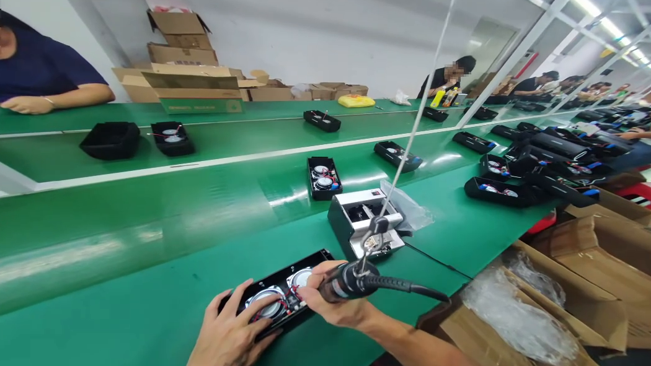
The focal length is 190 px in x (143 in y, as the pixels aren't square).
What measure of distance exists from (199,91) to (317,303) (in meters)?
1.23

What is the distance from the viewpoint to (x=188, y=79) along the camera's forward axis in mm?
923

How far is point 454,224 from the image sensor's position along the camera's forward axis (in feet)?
1.94

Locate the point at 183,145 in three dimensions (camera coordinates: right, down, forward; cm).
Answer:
(-52.4, -18.7, 79.8)

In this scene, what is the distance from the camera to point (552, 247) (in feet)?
3.10

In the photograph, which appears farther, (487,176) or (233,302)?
(487,176)

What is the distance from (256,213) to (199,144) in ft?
1.77

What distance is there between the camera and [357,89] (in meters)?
2.99

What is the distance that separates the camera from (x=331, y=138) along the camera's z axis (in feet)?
3.59

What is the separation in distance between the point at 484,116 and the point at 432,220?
5.992 ft

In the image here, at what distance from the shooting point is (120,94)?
187.1 centimetres

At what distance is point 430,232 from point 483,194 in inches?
13.41

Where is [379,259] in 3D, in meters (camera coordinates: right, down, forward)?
(0.145, 0.269, 0.504)

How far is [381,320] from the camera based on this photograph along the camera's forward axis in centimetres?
26.6

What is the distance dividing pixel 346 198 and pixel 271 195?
0.30 m

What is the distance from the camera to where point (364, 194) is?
462mm

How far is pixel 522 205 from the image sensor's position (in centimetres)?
66.2

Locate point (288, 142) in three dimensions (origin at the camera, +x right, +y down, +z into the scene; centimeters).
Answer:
(-18.2, -27.7, 102.6)

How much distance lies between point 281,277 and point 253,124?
3.179 feet
